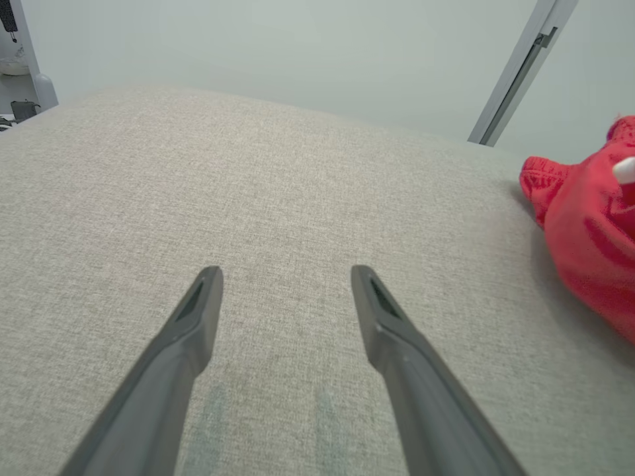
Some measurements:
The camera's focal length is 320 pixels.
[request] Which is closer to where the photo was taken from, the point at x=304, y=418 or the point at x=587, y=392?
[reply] It's the point at x=304, y=418.
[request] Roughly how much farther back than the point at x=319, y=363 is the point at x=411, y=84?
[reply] Roughly 0.512 m.
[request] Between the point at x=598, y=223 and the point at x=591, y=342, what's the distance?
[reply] It comes to 0.070 m.
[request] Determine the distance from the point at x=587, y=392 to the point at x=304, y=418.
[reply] The distance is about 0.150 m.
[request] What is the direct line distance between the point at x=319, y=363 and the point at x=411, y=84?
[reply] About 0.655 m.
